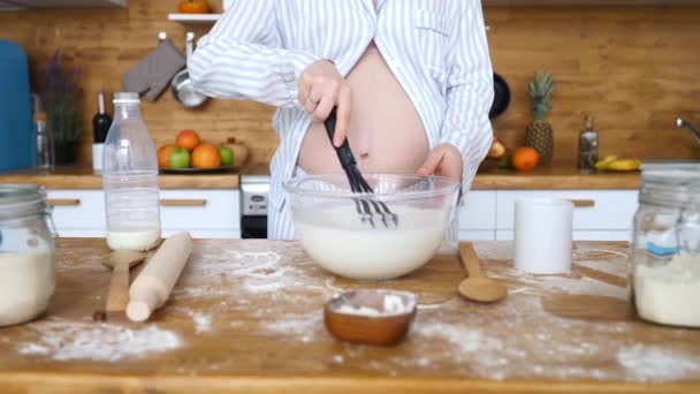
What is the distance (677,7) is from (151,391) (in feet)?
9.04

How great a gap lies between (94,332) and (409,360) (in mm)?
331

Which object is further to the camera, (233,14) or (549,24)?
(549,24)

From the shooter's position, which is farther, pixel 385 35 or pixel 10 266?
pixel 385 35

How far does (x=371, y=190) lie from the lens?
86 cm

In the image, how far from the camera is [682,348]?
0.59 meters

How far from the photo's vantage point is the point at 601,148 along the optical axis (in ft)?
8.66

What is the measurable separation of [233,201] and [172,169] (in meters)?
0.28

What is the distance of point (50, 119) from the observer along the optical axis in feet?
8.39

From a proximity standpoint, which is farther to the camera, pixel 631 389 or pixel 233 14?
pixel 233 14

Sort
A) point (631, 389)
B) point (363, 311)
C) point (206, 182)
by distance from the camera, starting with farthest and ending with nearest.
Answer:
point (206, 182), point (363, 311), point (631, 389)

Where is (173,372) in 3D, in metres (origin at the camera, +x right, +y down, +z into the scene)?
(-0.16, 0.15, 0.53)

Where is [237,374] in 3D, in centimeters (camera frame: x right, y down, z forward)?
(-10, 15, 52)

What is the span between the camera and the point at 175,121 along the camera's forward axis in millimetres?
2646

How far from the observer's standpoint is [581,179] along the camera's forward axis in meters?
2.09

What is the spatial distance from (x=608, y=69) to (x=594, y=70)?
0.06 meters

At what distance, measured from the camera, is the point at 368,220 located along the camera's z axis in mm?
775

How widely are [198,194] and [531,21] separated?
1579mm

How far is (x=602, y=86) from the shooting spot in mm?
2619

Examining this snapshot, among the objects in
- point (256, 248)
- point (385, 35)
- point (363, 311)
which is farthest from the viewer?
point (385, 35)

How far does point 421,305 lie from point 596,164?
1867 mm

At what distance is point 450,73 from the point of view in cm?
133

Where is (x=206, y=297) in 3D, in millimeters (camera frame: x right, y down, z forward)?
(-177, 124, 739)
